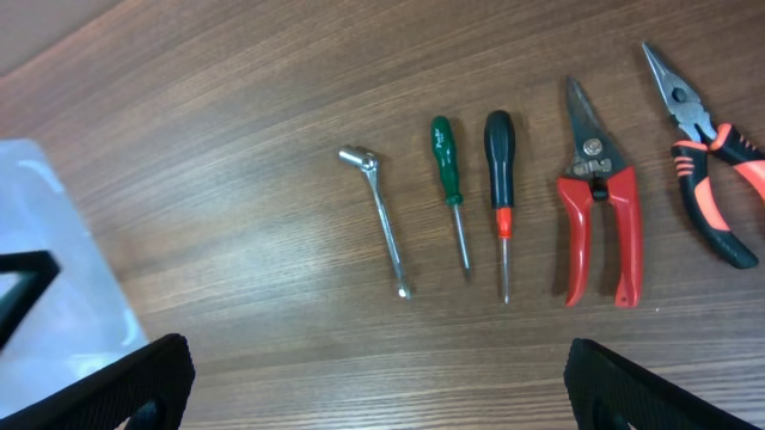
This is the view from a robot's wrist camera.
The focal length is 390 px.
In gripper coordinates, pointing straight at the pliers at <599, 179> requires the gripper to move down.
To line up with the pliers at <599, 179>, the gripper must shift right.
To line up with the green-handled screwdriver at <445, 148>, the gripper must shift right.
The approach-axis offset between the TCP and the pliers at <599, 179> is 19.3 cm.
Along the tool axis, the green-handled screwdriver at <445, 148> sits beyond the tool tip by 23.4 cm.
